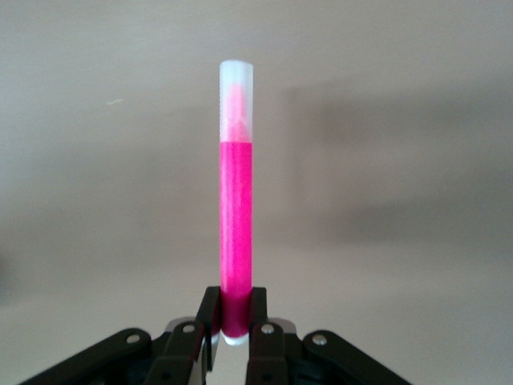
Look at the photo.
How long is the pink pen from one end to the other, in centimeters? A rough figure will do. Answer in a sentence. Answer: The estimate for the length of the pink pen is 13cm.
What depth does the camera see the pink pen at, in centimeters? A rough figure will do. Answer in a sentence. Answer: The pink pen has a depth from the camera of 14cm.
